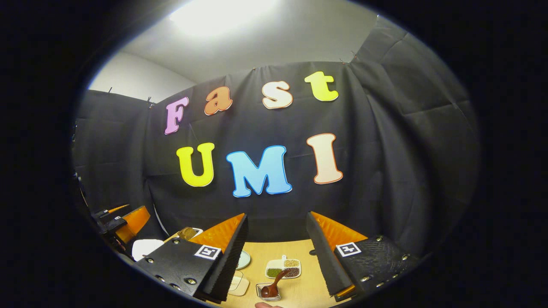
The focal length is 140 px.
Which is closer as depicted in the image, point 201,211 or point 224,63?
point 201,211

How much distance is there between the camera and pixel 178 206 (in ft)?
2.586

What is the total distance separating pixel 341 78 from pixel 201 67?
2.218 m

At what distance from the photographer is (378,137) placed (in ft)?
2.079

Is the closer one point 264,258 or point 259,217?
point 264,258

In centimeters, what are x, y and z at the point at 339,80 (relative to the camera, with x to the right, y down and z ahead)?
(47.3, -63.3, 77.8)

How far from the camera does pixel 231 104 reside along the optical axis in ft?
2.677

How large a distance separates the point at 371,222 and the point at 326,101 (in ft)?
2.986

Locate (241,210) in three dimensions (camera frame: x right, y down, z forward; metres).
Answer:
(-0.202, 0.376, 0.769)

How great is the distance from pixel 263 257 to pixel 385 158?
0.891 metres

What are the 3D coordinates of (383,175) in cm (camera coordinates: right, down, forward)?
(60.8, 11.6, 58.1)

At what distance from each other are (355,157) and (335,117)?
0.983 feet

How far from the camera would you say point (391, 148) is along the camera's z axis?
0.555m

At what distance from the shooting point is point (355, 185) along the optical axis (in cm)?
68.4

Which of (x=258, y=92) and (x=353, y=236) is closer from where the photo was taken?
(x=353, y=236)

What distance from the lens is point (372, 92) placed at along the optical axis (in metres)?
0.644

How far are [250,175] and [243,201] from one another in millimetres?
192

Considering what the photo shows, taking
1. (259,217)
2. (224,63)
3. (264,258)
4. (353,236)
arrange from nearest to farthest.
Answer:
(353,236)
(264,258)
(259,217)
(224,63)

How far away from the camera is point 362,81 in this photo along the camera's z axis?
2.292 ft

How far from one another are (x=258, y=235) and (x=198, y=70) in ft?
9.062

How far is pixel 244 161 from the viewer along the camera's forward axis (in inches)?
30.80

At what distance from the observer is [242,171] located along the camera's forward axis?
2.558 feet

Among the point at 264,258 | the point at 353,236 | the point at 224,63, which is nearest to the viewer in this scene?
the point at 353,236
